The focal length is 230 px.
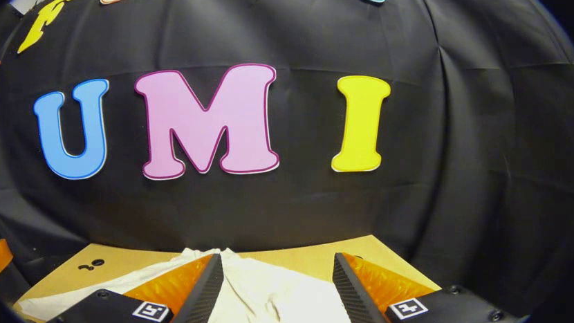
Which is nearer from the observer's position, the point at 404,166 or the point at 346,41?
the point at 346,41

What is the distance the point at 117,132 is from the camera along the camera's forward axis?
1.595ft

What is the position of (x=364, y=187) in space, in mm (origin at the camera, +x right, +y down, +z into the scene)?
(261, 97, 713)

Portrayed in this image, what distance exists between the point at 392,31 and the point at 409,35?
92 mm

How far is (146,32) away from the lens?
43.1 cm

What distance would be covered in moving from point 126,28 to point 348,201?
3.105 ft

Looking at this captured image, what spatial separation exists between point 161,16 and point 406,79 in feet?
2.697

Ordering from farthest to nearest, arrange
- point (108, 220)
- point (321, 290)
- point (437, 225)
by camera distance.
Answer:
point (437, 225) → point (108, 220) → point (321, 290)

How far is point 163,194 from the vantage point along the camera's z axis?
22.99 inches

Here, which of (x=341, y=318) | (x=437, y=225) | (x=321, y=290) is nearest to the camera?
(x=341, y=318)

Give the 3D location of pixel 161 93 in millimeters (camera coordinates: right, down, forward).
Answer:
(-324, -204, 487)

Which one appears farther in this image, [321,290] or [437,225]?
[437,225]

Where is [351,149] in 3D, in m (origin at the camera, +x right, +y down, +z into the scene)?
(0.196, -0.042, 0.651)

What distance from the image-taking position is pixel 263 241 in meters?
0.703

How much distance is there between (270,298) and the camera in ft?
1.307

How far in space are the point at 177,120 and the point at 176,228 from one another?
39.7cm

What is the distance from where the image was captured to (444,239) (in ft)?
2.086

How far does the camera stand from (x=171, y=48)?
467 mm

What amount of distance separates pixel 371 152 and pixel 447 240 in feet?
1.648

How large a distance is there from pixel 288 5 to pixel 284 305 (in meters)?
0.878

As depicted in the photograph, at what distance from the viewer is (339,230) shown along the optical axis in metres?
0.750

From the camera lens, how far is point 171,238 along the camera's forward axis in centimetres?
63.6

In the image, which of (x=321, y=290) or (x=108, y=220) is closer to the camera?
(x=321, y=290)
